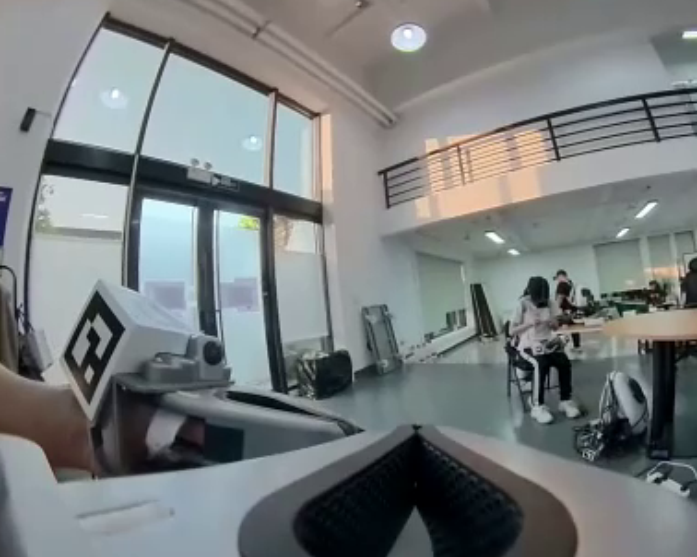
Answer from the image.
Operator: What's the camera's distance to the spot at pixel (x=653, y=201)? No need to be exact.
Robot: about 2.8 metres
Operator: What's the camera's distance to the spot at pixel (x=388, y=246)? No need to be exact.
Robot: about 5.1 metres
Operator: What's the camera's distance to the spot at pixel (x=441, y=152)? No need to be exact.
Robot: about 4.3 metres
